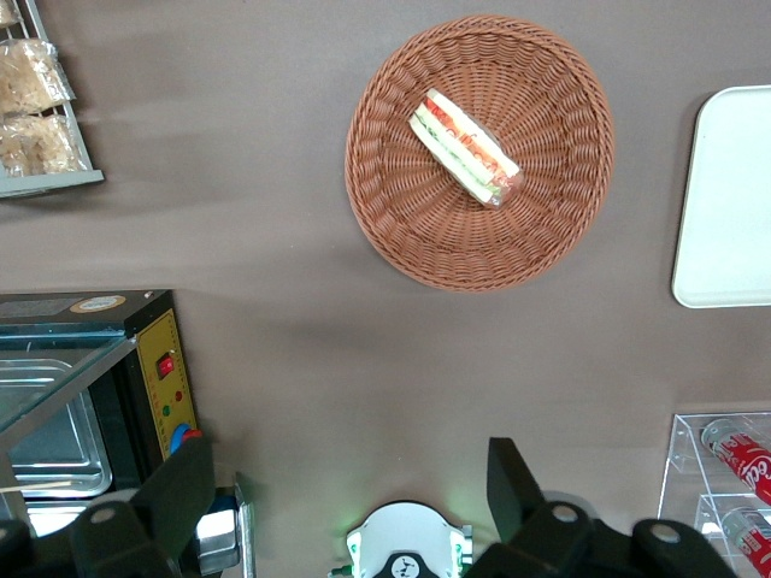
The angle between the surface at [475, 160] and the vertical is 46°.
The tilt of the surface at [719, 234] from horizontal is 1°.
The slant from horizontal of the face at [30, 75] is 2°.
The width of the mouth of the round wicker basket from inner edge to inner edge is 273 mm.
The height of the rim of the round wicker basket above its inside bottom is 46 mm.
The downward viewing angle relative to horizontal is 72°.
